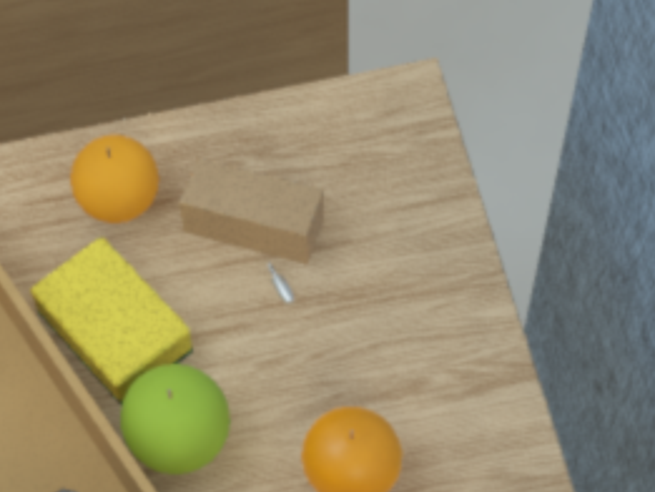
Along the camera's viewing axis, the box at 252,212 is 1.168 m out.
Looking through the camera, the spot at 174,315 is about 1.135 m away.
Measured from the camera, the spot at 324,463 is 1.060 m away.
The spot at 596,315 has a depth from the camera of 1.459 m.
